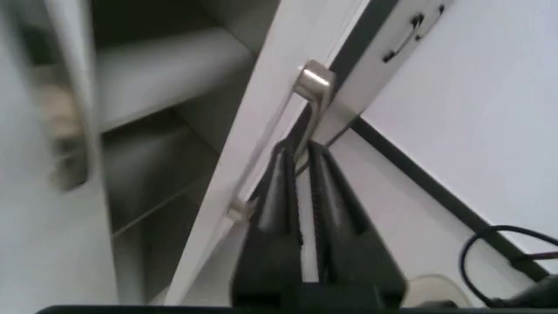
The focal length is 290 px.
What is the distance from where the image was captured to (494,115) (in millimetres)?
878

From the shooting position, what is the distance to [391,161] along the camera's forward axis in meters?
1.169

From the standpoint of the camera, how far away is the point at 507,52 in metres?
0.825

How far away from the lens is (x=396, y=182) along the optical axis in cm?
109.8

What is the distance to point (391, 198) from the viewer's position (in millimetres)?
1071

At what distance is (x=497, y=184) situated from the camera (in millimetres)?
924

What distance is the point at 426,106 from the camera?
1.023 m

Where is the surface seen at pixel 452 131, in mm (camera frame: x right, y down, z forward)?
(615, -101, 961)

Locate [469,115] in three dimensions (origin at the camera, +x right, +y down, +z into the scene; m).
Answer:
(0.658, -0.151, 0.938)

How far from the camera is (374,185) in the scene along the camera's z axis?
1.126 metres

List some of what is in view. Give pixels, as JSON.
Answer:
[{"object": "handle", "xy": [311, 85]}]
